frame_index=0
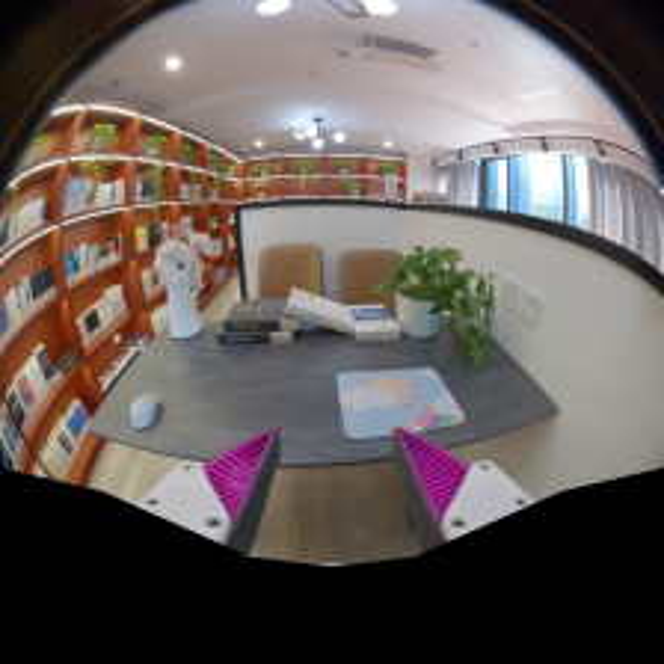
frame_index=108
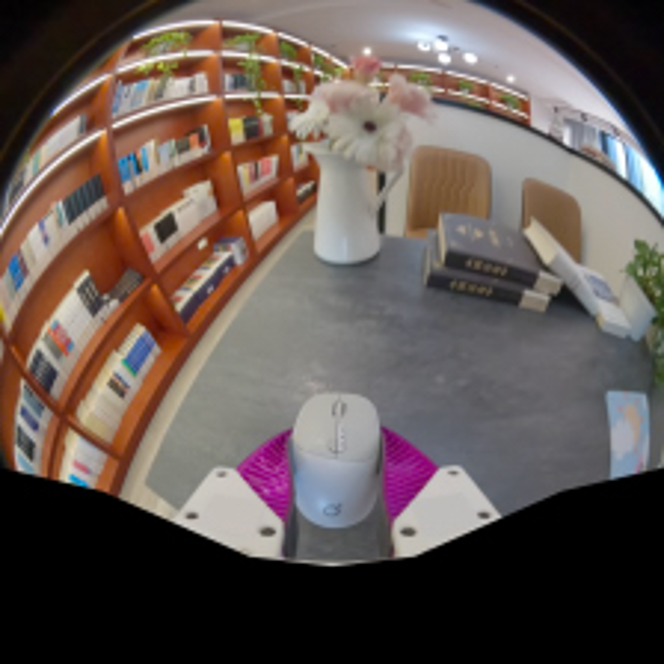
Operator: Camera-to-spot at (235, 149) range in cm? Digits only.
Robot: 156.9
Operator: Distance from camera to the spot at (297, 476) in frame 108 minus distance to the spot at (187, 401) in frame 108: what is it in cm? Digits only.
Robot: -16.9
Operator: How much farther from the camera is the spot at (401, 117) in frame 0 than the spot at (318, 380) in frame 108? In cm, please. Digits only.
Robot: 182.6
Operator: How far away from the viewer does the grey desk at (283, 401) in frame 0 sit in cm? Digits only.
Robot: 52.8
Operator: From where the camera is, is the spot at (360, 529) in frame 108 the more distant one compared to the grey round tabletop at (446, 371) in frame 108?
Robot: no
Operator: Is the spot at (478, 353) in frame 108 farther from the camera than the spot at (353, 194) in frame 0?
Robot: no
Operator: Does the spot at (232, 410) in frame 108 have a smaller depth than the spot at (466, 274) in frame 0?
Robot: yes
